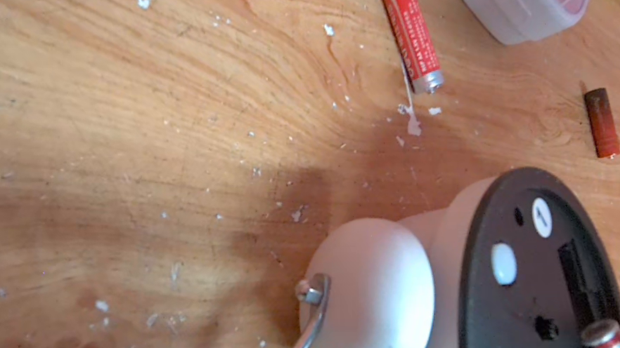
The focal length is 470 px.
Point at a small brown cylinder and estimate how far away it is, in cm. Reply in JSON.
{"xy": [597, 99], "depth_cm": 35.1}
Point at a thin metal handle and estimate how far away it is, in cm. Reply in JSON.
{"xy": [311, 292], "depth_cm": 13.2}
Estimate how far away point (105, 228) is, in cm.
12.5
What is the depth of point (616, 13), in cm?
44.7
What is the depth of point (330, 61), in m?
0.191
